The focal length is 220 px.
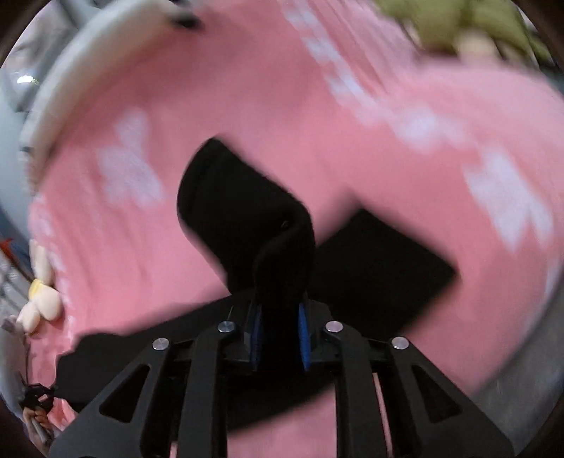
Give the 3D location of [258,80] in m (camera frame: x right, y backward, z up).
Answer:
(-0.052, -0.441, 0.364)

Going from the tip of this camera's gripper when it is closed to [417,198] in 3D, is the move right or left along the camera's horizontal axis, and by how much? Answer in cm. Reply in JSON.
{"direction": "right", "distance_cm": 13.4}

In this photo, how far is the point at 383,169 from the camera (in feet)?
0.762

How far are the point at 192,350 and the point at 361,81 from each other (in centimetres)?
60.3

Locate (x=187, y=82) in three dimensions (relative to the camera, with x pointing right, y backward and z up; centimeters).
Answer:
(-24.4, -43.7, 38.6)

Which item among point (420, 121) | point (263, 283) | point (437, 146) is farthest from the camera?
point (420, 121)

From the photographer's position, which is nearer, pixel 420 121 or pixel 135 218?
pixel 420 121

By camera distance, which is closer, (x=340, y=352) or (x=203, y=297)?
(x=340, y=352)

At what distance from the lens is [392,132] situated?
0.274 metres

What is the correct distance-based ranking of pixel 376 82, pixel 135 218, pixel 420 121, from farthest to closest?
pixel 135 218 → pixel 376 82 → pixel 420 121

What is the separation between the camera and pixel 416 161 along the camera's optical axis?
0.210m

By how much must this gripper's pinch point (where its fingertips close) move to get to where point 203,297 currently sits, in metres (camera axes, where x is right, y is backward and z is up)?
(-0.106, -0.144, -0.057)

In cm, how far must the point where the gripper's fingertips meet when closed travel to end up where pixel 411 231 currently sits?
12.6

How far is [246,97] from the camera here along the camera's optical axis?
1.464 feet

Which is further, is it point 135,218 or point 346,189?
point 135,218

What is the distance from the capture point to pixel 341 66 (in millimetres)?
432

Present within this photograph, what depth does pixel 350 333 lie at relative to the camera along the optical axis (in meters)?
0.071

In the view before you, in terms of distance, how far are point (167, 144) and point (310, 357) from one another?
1.840 feet

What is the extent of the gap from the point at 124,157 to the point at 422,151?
0.677m

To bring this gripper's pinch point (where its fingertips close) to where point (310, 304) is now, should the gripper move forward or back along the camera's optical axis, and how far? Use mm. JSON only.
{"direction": "back", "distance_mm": 34}

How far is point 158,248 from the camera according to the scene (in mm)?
468

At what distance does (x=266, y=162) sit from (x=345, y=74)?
32.5cm

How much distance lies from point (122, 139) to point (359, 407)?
700 mm

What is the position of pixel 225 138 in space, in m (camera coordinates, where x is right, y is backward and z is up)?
(-0.123, -0.453, 0.205)

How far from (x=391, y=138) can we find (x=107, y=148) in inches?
28.13

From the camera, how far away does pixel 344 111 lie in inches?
16.51

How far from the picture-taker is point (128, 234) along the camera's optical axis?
19.31 inches
